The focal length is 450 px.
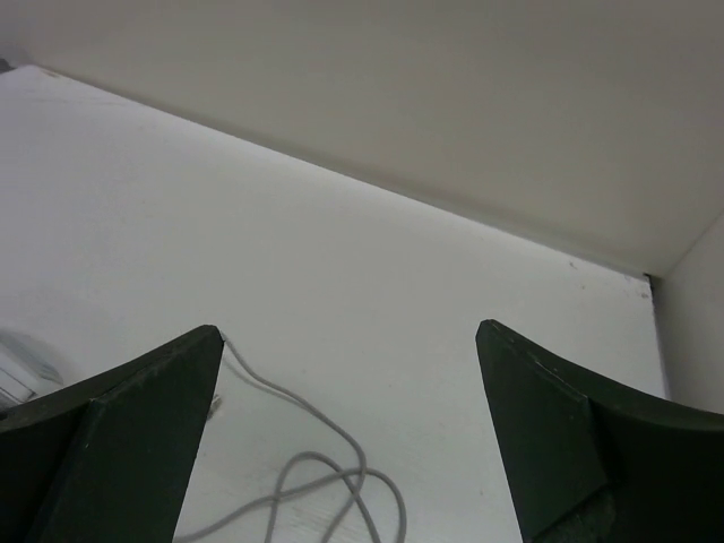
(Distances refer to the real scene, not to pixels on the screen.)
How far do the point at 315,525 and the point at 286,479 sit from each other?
43mm

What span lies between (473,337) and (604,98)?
329mm

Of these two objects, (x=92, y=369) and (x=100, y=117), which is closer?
(x=92, y=369)

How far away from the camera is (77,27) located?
2.324 ft

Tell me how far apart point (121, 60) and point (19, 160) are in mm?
240

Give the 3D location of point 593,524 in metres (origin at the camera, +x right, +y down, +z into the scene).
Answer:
(0.039, 0.043, 0.076)

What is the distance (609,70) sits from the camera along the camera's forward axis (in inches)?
20.16

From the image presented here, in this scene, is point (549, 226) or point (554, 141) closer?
point (554, 141)

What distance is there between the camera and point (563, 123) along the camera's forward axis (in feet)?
1.854

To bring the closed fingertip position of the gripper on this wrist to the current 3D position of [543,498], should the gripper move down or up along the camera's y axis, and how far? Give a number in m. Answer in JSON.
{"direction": "down", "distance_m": 0.030}

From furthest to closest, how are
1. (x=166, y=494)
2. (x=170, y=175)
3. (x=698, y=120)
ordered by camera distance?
(x=170, y=175), (x=698, y=120), (x=166, y=494)

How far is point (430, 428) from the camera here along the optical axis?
1.379ft

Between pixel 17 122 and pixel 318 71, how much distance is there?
0.458 m

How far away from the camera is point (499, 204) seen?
66.6cm

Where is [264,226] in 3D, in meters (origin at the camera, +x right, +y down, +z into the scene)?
(-0.130, -0.062, 0.582)

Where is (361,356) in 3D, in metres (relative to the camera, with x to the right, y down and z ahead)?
(-0.003, 0.085, 0.464)

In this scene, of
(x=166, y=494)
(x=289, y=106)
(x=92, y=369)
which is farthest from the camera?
(x=289, y=106)

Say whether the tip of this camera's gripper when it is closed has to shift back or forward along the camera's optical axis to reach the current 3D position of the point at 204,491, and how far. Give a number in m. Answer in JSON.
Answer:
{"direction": "forward", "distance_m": 0.202}

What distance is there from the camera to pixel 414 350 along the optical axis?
1.576ft

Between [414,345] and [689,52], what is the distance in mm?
435

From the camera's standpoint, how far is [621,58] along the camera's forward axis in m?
0.501

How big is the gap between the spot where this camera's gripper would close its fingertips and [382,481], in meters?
0.279

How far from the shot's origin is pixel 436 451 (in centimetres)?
40.4

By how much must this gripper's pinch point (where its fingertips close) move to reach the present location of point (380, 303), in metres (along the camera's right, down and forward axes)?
(0.024, 0.014, 0.371)

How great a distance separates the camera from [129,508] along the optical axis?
9.2 centimetres

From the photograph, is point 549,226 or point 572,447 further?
point 549,226

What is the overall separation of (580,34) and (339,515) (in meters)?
0.552
